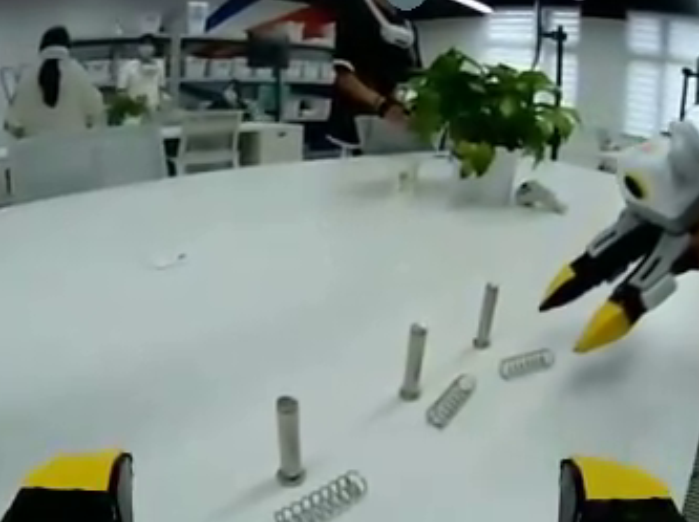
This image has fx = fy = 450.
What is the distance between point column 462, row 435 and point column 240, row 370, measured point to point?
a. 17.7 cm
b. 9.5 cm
a
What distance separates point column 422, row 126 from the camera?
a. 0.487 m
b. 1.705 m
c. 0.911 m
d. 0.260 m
c
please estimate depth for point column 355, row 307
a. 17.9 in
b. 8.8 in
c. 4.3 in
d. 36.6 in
a
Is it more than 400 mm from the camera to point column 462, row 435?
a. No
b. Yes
a
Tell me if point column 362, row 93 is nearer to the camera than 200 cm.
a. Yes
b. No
a
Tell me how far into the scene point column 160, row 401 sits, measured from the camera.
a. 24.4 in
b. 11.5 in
b
